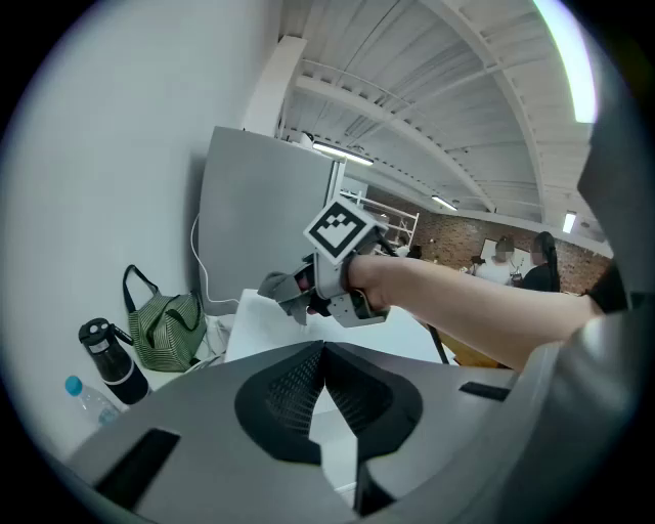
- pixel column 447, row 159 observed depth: 2026mm
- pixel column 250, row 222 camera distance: 577mm
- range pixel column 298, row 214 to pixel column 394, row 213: 3792mm
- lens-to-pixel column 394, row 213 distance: 3798mm
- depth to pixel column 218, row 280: 567mm
